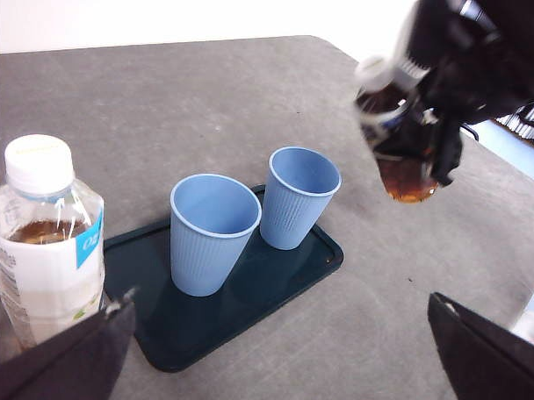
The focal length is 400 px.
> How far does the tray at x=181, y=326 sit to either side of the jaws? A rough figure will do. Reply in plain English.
Measured left/right from the fingertips, the tray at x=181, y=326 sits 10 cm left.
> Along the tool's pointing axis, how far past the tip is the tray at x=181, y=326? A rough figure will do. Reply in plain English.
The remaining forward travel before the fingers are even with the tray at x=181, y=326 is 22 cm.
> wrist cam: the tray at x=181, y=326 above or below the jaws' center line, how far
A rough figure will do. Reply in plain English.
In the tool frame, the up-or-down offset from the tool line to the tray at x=181, y=326 is 17 cm down.
